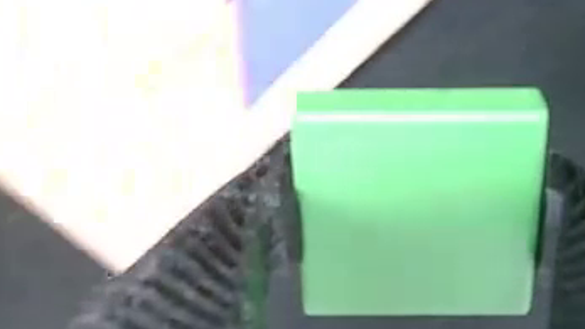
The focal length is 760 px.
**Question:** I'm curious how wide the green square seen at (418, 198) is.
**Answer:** 3.9 cm

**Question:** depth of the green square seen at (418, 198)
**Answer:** 12.4 cm

